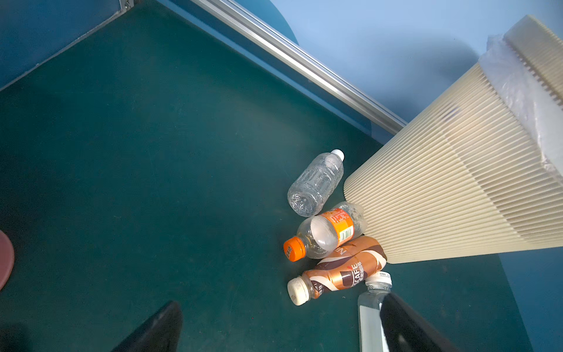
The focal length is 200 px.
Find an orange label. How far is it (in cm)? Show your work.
Location: (339, 218)
Opposite edges: (332, 210), (348, 239)
Size in pixels = sqrt((348 - 332)^2 + (239 - 210)^2) = 33 px
True size ≈ 4.9 cm
Depth = focal length * true size / size in pixels = 200 * 4.9 / 33 = 29.7 cm
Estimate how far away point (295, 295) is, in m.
0.263
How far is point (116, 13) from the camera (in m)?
0.350
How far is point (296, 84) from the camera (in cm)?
47.3
